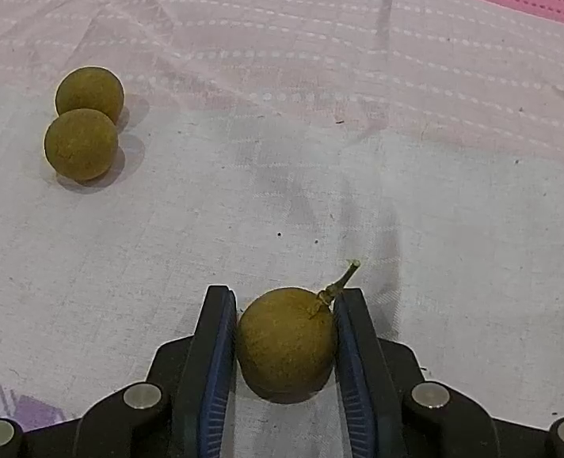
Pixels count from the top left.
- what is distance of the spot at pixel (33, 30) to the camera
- 8.2 in.
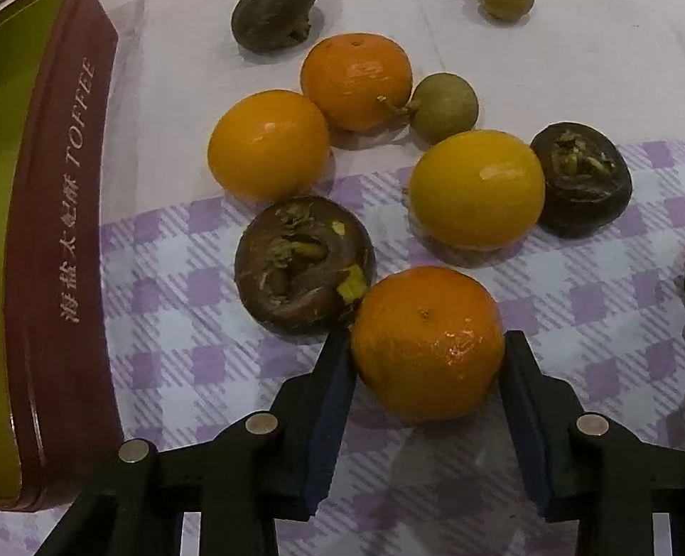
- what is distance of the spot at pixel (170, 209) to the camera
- 6.2 in.
